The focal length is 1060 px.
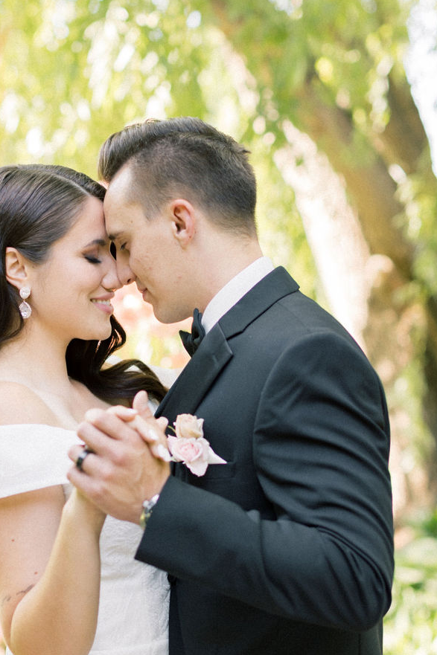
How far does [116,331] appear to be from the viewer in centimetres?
252

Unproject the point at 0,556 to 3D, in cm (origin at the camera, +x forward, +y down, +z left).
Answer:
(177, 39, 37)

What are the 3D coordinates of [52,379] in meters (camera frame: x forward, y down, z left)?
(2.15, 0.11, 0.34)

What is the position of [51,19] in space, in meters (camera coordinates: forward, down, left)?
(5.09, -1.46, 0.79)

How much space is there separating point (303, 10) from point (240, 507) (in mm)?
3334

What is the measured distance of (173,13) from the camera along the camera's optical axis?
455cm

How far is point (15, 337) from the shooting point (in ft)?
6.97

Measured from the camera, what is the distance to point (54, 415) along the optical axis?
1998 millimetres

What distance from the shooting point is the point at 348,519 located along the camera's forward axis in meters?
1.49

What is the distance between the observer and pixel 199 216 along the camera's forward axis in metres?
1.92

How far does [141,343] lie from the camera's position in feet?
15.9

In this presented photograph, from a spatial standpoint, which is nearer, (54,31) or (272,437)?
(272,437)

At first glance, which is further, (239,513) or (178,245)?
(178,245)

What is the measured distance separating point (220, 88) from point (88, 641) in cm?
576

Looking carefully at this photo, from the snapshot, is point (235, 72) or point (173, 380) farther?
point (235, 72)

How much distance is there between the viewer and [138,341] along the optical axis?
4.86 meters

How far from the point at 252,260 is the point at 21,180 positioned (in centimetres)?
51

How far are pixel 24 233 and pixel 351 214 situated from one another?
187 inches

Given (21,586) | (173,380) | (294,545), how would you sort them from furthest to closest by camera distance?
(173,380) → (21,586) → (294,545)

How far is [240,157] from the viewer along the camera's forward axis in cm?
202

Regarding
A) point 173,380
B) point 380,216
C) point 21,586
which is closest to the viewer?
point 21,586

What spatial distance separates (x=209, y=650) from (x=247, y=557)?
33 cm

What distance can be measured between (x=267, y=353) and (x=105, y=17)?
3.04 m
